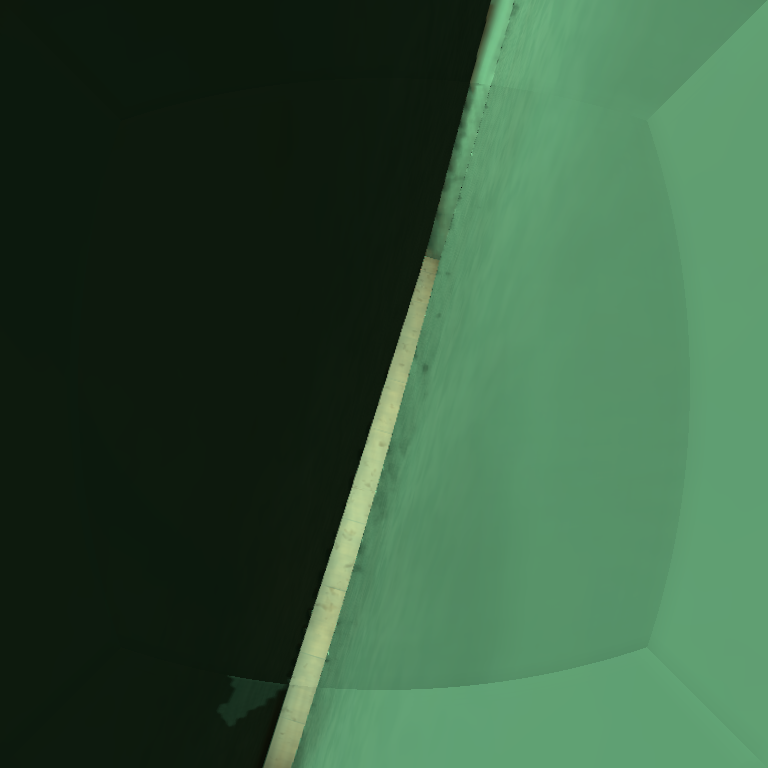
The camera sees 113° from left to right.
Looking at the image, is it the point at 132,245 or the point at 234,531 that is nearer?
the point at 132,245

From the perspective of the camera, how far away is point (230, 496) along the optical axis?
167 millimetres

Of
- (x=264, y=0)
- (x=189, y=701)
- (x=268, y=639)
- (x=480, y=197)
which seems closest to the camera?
(x=264, y=0)

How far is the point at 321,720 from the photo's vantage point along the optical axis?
17.89 inches

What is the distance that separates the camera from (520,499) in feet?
0.319

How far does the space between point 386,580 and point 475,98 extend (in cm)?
202.0

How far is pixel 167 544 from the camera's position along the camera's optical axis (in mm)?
111

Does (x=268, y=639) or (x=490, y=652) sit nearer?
(x=490, y=652)

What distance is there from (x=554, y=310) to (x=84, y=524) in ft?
0.463

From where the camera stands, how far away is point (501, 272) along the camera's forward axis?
0.216 metres

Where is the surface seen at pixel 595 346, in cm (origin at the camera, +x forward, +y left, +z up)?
(7.9, -4.8, 0.8)

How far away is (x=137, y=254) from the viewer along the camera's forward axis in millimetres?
67

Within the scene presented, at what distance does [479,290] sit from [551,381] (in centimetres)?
20.3

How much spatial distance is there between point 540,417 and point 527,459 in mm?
12

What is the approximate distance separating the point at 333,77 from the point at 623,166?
118 mm

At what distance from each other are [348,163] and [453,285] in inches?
16.25

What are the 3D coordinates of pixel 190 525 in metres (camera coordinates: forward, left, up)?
(0.128, 0.073, -0.054)

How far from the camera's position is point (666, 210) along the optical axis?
0.056 metres

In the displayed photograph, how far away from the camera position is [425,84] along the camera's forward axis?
33.3 cm

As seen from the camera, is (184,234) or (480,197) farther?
(480,197)

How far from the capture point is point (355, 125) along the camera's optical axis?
6.94 inches

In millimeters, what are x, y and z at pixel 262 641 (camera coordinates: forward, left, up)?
(345, 132, -280)

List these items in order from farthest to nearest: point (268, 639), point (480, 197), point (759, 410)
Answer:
1. point (480, 197)
2. point (268, 639)
3. point (759, 410)
